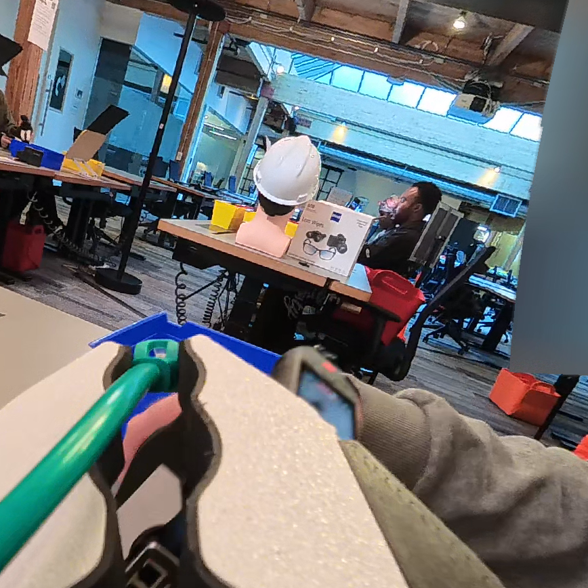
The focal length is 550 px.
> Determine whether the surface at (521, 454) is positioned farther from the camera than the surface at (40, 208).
no
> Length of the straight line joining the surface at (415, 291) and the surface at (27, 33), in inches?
142.0
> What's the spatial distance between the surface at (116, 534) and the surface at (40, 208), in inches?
162.4
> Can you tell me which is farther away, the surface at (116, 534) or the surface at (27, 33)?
surface at (27, 33)
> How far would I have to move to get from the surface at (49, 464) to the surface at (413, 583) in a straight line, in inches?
2.0
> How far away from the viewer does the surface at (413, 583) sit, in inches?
2.8
